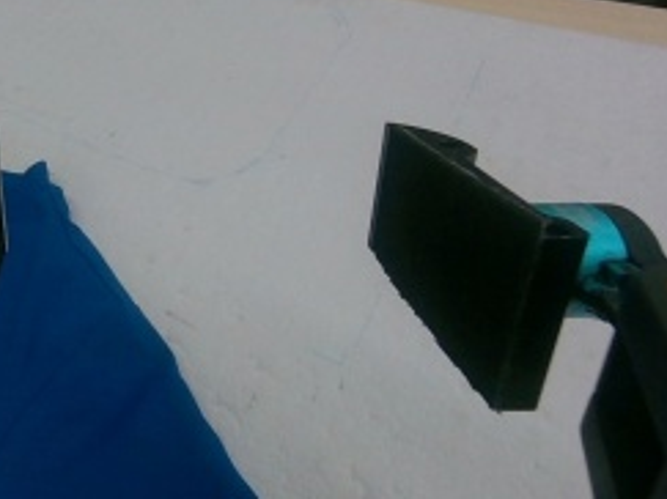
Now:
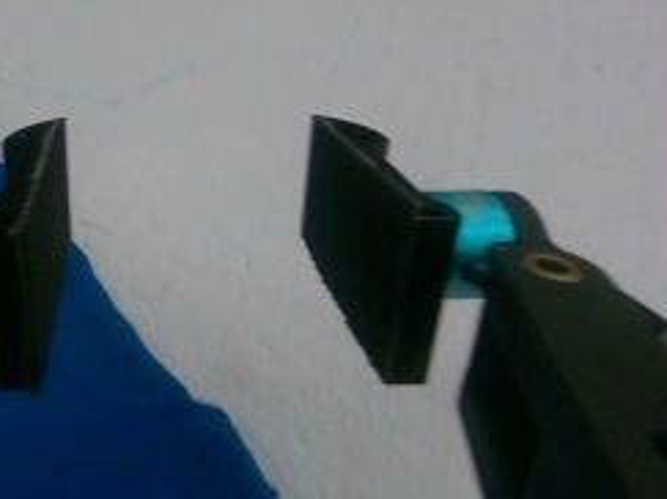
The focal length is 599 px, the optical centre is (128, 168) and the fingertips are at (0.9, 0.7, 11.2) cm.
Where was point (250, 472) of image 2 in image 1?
out of view
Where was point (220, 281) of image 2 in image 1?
[312, 398]
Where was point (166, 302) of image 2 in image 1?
[253, 414]
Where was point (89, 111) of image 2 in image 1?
[176, 188]
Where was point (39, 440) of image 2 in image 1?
out of view
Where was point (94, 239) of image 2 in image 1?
[179, 333]
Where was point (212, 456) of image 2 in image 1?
out of view
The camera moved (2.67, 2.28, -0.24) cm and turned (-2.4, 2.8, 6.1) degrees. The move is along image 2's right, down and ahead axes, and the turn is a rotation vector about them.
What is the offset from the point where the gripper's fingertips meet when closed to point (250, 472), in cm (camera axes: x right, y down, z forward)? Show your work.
Match in image 1: out of view, so can't triangulate
Depth by eye ≈ 15.9 cm
Right of the camera = (x - centre x) × depth / focal length = (250 - 128) × 15.9 / 599 = 3.2 cm
Down from the camera = (y - centre y) × depth / focal length = (472 - 168) × 15.9 / 599 = 8.1 cm
Offset = (right, down, depth) - fingertips = (3.2, 8.1, 15.9) - (0.9, 0.7, 11.2) = (2.3, 7.4, 4.7) cm
Between the fingers? no
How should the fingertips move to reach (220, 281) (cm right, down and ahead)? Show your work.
Match in image 1: (312, 398)
Lens distortion: small
With the camera's turn undone = (312, 398) rotated by (2.4, -2.8, -6.1) degrees = (299, 348)
Shift in x = 299 - 220 = 79 px
Pixels from centre = 299 - 128 = 171 px
Depth = (focal length × move right - pixels from centre × move ahead) / shift = (599 × 2.67 - 171 × (-0.24)) / 79 = (1599.33 - (-41.04)) / 79 = 1640.37 / 79 = 20.8 cm
Right of the camera = (x - centre x) × depth / focal length = (220 - 128) × 20.8 / 599 = 3.2 cm
Down from the camera = (y - centre y) × depth / focal length = (281 - 168) × 20.8 / 599 = 3.9 cm
Offset = (right, down, depth) - fingertips = (3.2, 3.9, 20.8) - (0.9, 0.7, 11.2) = (2.3, 3.2, 9.6) cm
Between the fingers? no
